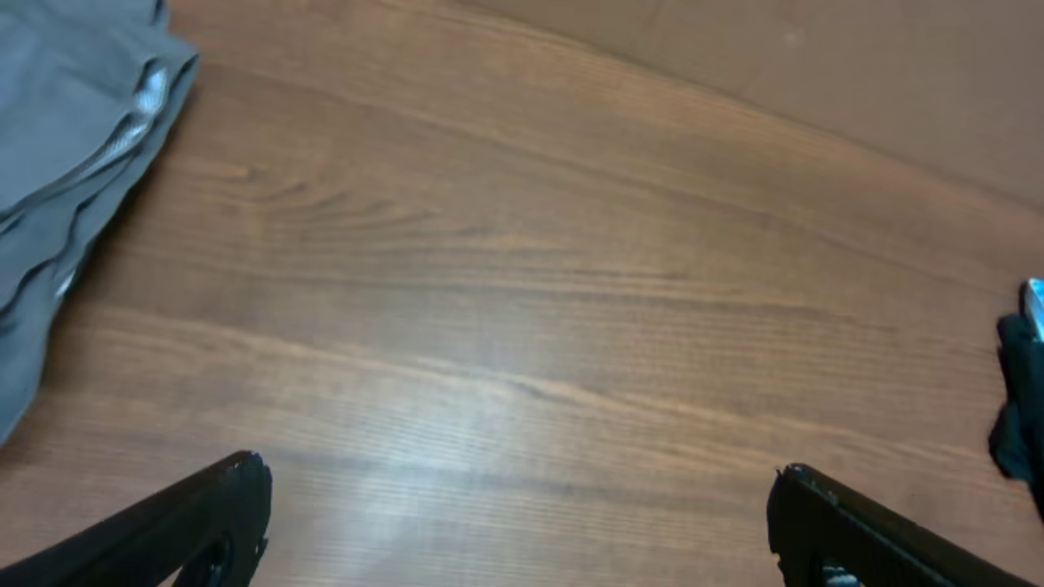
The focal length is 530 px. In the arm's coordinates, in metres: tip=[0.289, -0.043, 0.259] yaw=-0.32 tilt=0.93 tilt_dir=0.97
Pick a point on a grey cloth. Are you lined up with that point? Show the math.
Grey cloth: at (95, 70)
Where the gripper would land if lowered vertically: (370, 519)
Gap right in the picture ~ -0.186 m
Gap up in the picture ~ 0.227 m
Picture right, in the arm's axes = (cos(yaw), sin(yaw)) = (cos(-0.32), sin(-0.32)) = (0.949, -0.315)
Picture up, in the arm's axes = (-sin(yaw), cos(yaw)) = (0.315, 0.949)
Move = gap right * picture right + gap up * picture up = -0.186 * (0.949, -0.315) + 0.227 * (0.315, 0.949) = (-0.105, 0.274) m
New position = tip + move = (0.289, -0.043) + (-0.105, 0.274) = (0.184, 0.231) m
Length of the move = sqrt((-0.105)**2 + 0.274**2) = 0.293 m
Lined up (within 0.02 m)? 0.293 >= 0.02, so no
